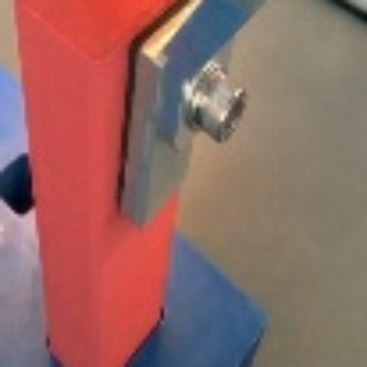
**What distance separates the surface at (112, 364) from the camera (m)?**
0.196 meters

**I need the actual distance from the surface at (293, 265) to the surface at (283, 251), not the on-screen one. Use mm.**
8 millimeters

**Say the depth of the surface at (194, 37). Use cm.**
10.8 centimeters

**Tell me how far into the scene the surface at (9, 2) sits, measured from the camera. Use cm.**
39.5 centimeters

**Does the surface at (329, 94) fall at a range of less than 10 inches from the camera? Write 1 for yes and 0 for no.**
0

